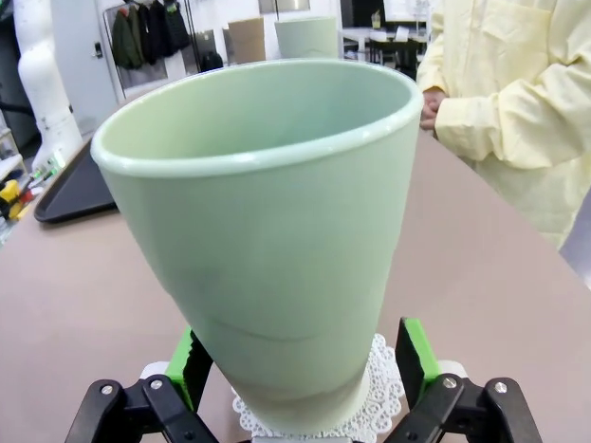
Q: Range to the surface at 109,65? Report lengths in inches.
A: 128.9 in
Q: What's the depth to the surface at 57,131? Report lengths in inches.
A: 29.3 in
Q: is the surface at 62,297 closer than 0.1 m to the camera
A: no
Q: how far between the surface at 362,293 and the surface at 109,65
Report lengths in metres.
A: 4.253 m
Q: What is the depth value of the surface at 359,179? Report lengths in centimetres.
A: 5.5 cm
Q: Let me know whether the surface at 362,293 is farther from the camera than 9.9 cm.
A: no
